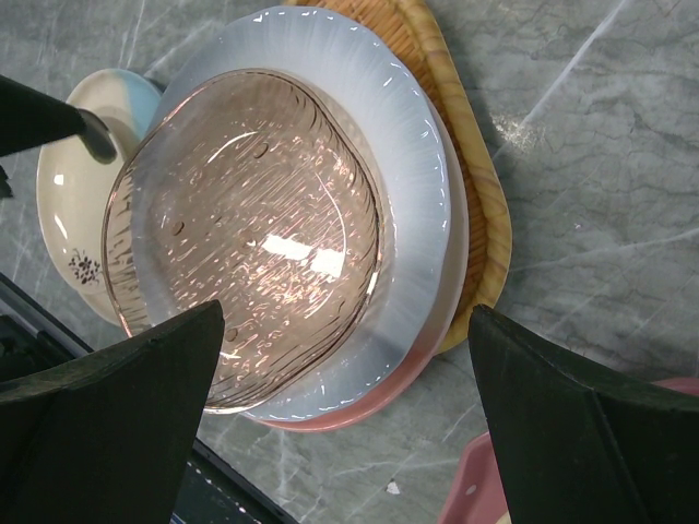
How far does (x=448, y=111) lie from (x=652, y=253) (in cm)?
10.3

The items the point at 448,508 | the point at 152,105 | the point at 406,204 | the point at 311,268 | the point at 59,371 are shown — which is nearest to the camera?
the point at 59,371

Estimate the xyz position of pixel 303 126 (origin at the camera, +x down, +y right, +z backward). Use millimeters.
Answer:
(-58, -24, -187)

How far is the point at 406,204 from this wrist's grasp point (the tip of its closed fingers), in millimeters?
46

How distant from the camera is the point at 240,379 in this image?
7.81 inches

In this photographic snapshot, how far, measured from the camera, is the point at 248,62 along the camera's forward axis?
197 mm

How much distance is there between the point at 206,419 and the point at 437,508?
193 millimetres

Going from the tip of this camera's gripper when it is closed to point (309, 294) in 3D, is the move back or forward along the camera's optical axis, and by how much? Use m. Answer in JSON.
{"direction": "forward", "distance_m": 0.038}

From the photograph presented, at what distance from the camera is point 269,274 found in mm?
201

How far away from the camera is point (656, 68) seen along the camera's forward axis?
16.8 cm

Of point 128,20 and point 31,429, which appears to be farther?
point 128,20

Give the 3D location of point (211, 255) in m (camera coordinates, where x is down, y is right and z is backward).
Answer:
(-0.002, -0.075, -0.219)

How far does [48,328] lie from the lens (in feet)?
1.548

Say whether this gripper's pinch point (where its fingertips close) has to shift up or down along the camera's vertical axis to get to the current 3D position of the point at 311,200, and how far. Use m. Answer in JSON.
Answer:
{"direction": "up", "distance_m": 0.044}

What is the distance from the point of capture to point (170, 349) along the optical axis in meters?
0.109

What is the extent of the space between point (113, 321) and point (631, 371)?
0.379m

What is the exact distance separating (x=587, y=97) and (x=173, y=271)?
0.215 m

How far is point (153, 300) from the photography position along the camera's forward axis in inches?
9.08

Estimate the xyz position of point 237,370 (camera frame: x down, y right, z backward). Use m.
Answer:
(0.052, -0.057, -0.201)

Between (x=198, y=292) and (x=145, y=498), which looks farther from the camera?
(x=198, y=292)

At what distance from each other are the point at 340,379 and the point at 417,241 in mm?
64

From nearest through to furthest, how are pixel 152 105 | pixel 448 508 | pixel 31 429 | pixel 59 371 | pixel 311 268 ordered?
pixel 31 429 < pixel 59 371 < pixel 311 268 < pixel 448 508 < pixel 152 105

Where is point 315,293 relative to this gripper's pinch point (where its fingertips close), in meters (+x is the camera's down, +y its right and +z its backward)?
(-0.004, -0.013, -0.036)

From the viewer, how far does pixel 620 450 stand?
0.202 ft

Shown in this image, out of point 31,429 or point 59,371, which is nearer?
point 31,429

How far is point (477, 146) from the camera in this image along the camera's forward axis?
0.184m

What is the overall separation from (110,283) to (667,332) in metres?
0.262
